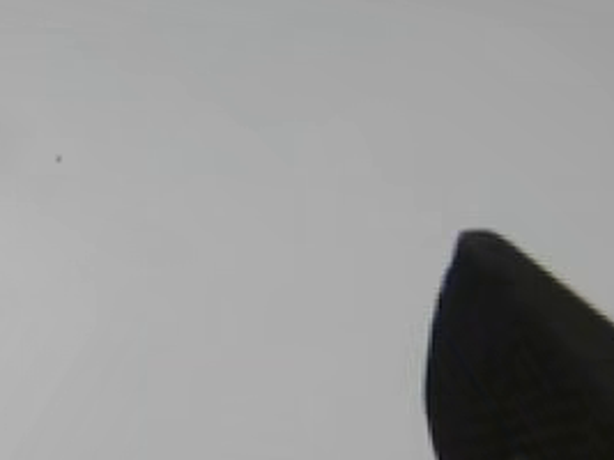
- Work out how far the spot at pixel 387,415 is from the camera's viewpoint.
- It's roughly 33.1 cm from the lens.
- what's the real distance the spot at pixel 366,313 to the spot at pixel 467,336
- About 22.7 cm, straight-line.
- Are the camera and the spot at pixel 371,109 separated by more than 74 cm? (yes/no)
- No.
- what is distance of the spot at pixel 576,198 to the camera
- Close to 35.7 cm.
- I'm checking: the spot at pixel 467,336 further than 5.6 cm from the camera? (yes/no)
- Yes.
